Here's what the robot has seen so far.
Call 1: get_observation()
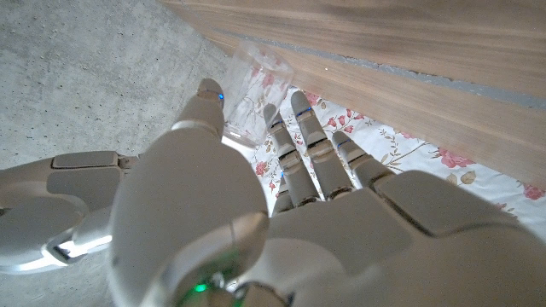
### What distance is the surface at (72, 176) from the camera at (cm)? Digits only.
16.6

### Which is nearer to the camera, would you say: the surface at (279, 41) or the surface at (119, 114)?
surface at (279, 41)

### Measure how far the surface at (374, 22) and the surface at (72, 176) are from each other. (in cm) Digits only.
29.5

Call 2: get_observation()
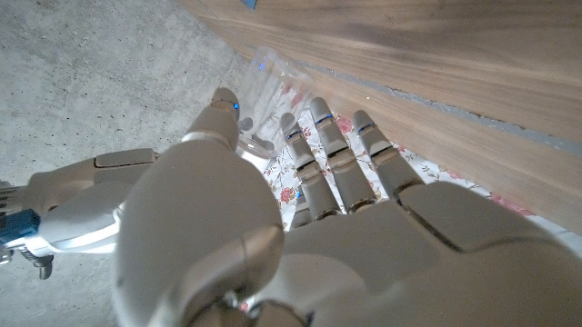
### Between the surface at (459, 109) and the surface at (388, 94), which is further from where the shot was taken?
surface at (388, 94)

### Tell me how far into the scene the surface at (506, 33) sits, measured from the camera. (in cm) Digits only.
10.9

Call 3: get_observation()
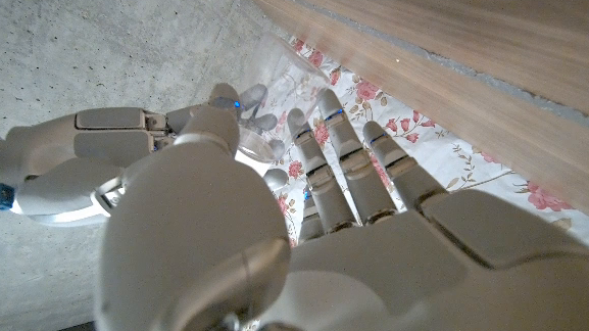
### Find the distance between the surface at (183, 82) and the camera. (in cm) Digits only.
72.6

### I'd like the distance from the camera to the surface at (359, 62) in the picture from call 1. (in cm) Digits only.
24.9

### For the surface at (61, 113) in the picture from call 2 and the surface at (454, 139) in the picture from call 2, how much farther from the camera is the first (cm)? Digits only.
27.6

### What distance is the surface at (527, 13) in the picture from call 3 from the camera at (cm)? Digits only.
11.9

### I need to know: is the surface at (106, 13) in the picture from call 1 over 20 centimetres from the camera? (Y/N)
Y

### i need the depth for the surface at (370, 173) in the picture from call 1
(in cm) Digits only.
10.1

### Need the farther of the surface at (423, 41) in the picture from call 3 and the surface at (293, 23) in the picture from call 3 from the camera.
surface at (293, 23) in the picture from call 3

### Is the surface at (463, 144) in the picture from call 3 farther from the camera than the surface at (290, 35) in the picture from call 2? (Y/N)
Y

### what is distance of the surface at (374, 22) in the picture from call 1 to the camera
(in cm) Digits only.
16.9

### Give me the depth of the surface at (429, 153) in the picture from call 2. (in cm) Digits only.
38.5

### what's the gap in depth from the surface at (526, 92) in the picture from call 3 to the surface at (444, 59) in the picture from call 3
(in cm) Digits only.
4.3

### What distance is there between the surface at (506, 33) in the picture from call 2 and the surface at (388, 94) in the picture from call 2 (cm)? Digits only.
15.5

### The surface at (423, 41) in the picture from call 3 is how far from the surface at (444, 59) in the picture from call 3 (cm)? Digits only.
2.5

